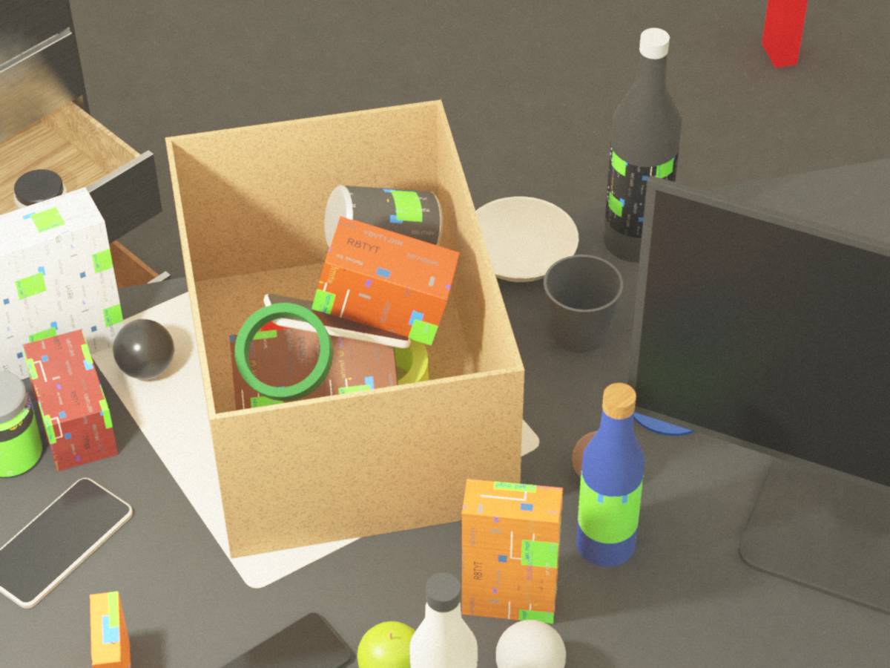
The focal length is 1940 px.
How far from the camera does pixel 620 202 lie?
7.180 ft

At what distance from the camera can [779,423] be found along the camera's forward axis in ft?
6.25

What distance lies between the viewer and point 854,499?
1.95 m

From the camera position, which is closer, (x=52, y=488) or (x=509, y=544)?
(x=509, y=544)

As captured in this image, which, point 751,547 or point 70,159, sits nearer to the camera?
point 751,547

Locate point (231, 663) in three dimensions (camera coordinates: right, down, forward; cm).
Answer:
(-20.6, 31.9, 187.0)

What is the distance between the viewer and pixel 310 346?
203.6 cm

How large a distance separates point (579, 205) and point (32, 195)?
1036 millimetres

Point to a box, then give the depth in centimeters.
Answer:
(70,399), 200.9 centimeters

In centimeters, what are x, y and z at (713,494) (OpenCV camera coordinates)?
(27.9, 16.7, 201.6)

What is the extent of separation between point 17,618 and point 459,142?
6.248 feet

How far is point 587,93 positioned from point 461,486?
1.91 m

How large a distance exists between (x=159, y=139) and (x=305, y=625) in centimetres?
192.4

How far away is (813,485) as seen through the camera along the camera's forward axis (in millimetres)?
2011

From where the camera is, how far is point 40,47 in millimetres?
2988

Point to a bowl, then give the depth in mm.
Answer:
(526, 237), 2269 mm

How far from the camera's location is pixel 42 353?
205.3 cm

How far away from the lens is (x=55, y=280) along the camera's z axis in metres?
2.05

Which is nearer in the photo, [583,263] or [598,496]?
[598,496]
